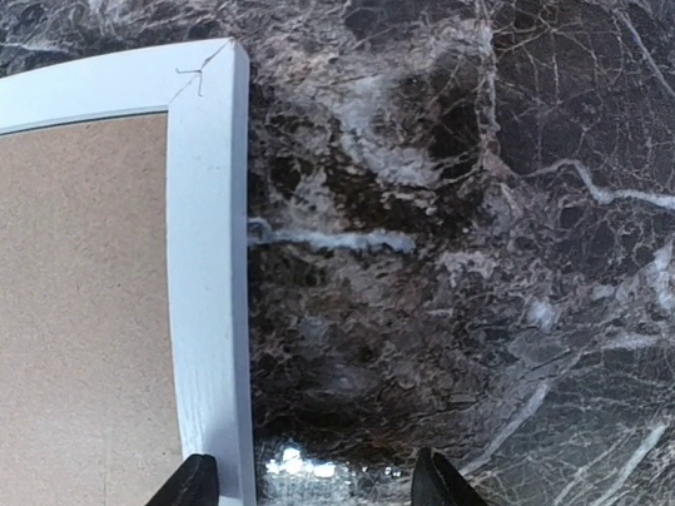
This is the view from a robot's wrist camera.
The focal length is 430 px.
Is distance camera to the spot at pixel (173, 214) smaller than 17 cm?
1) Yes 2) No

1) Yes

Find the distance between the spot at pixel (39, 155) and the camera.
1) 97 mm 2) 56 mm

1) 97 mm

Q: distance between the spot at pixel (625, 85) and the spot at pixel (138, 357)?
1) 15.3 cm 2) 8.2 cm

1) 15.3 cm

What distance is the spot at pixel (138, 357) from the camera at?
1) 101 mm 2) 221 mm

1) 101 mm

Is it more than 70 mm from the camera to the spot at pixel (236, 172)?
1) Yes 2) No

1) Yes

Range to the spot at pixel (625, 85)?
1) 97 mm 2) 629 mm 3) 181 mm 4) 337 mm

1) 97 mm

